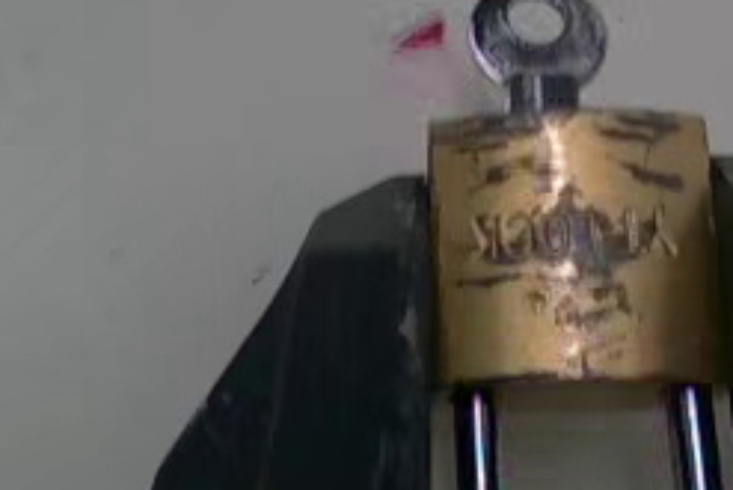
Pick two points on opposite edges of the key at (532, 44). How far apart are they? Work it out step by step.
Real span ≈ 1.3 cm
Edge pixels: (473, 44), (606, 44)
Span in the image = 606 - 473 = 133 px
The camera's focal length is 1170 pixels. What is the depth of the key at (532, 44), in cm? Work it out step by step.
Depth = focal length × real span / span in the image = 1170 × 1.3 / 133 = 11.4 cm
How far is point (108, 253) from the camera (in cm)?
10.9
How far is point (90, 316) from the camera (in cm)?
10.6
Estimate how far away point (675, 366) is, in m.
0.09
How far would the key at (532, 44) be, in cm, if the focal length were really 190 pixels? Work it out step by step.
Depth = focal length × real span / span in the image = 190 × 1.3 / 133 = 1.9 cm
